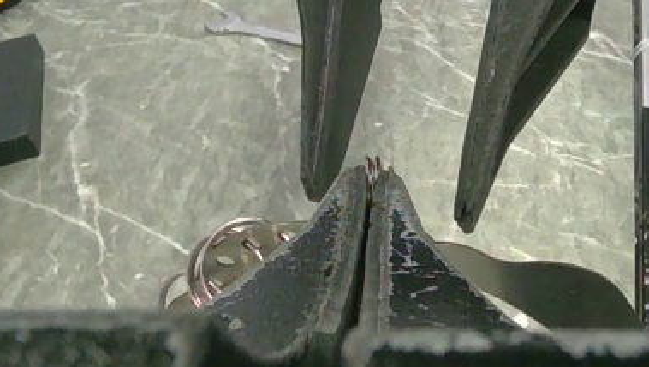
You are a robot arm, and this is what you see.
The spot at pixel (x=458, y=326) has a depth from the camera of 8 centimetres.
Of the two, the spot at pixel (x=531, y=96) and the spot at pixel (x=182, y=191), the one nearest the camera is the spot at pixel (x=531, y=96).
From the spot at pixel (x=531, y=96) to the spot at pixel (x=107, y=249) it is 45 centimetres.
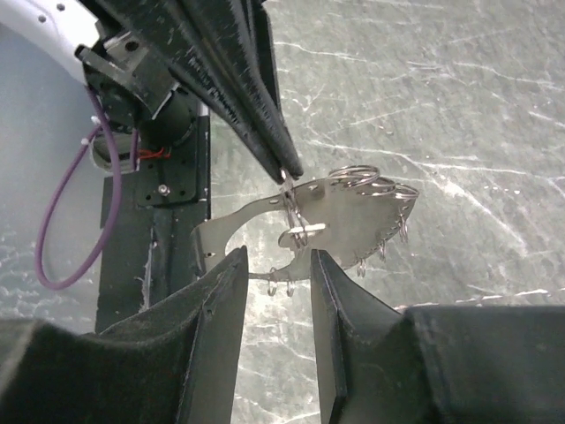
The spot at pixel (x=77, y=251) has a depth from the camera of 43 centimetres.
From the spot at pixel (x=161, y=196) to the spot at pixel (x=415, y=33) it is 37 centimetres.
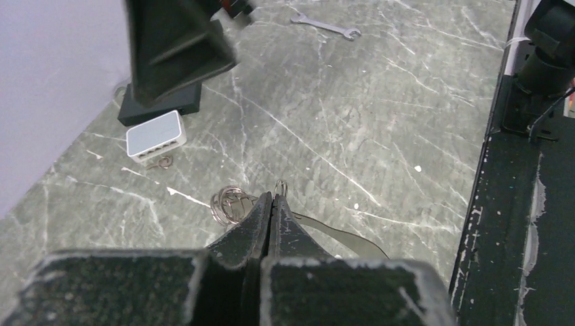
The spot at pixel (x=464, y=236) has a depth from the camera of 36 centimetres.
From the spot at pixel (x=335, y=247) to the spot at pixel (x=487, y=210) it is 20 centimetres.
